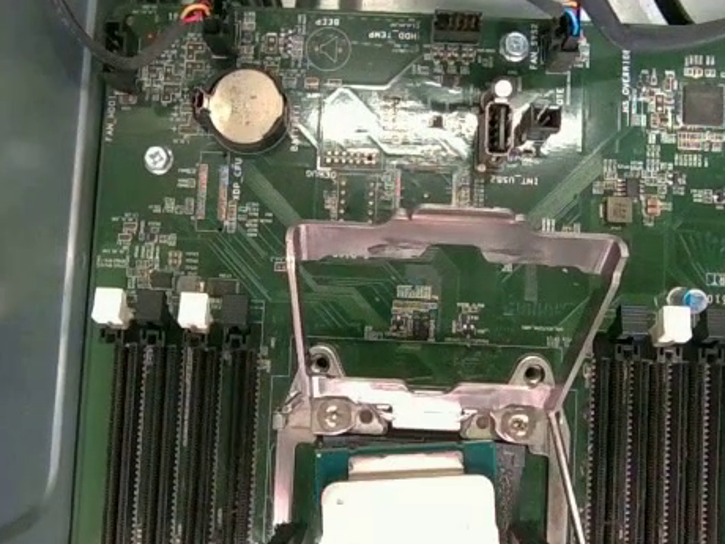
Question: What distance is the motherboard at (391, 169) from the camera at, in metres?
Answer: 0.168

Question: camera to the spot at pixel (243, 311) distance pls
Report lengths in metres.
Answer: 0.148

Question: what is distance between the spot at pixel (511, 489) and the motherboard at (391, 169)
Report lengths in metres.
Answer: 0.089

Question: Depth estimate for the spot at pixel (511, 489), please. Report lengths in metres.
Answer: 0.158

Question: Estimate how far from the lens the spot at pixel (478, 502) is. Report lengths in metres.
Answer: 0.151

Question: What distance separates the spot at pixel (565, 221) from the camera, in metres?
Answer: 0.166

